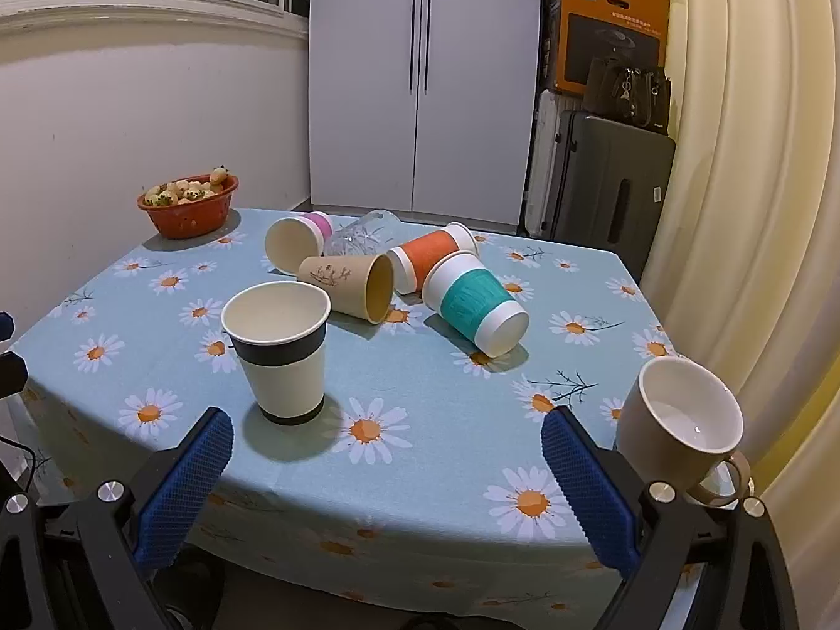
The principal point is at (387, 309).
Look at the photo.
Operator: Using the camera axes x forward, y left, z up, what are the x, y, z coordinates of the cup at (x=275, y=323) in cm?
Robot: 27.7, 8.0, -1.3
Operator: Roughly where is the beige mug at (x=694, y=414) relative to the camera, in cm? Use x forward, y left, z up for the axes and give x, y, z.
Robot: 23.3, -25.7, -9.0
